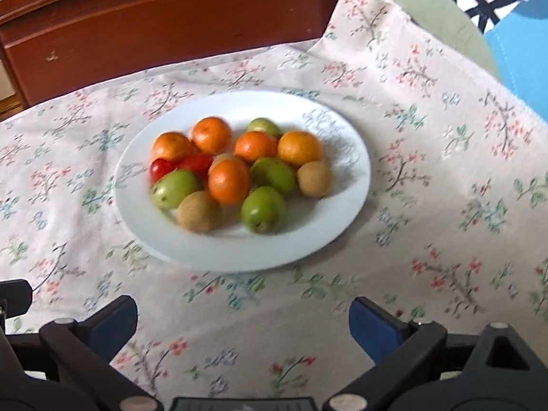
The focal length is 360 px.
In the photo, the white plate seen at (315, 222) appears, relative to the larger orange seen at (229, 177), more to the right.
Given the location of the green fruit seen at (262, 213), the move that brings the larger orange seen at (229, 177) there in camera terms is 21 millimetres right, 24 millimetres down and 6 millimetres back.
